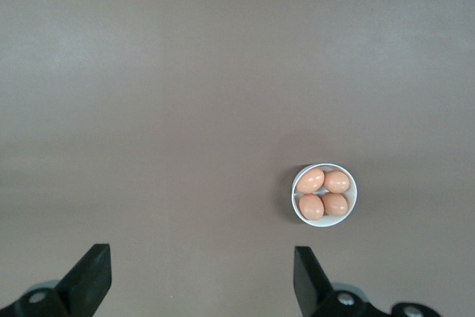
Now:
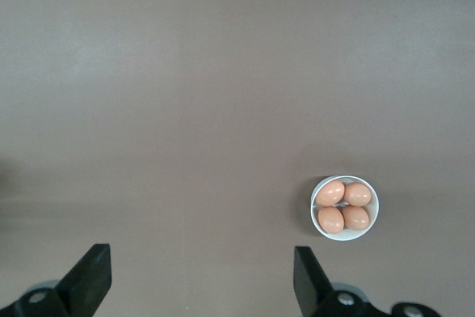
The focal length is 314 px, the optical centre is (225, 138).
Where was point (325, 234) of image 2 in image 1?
[306, 220]
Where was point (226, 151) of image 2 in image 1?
[209, 141]
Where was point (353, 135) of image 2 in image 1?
[332, 124]
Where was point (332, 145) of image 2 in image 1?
[312, 134]
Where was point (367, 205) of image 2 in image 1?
[346, 192]
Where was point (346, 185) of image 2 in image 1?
[326, 173]
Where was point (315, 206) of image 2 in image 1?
[296, 194]
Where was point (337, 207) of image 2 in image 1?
[317, 194]
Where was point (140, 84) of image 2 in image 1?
[122, 74]
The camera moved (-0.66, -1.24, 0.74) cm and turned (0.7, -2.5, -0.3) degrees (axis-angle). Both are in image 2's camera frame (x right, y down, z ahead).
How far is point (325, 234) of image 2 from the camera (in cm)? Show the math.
Match in image 1: (306, 220)
Lens distortion: small
With the camera's turn undone = (306, 220) rotated by (-0.7, 2.5, 0.3) degrees = (321, 226)
Disparity in y = 226 − 234 = -8 px, too small to triangulate
Depth by eye ≈ 55.1 cm
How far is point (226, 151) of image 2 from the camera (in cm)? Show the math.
Match in image 1: (209, 141)
Lens distortion: small
With the camera's turn undone = (209, 141) rotated by (-0.7, 2.5, 0.3) degrees = (223, 145)
Disparity in y = 145 − 151 = -6 px, too small to triangulate
Depth by eye ≈ 57.6 cm
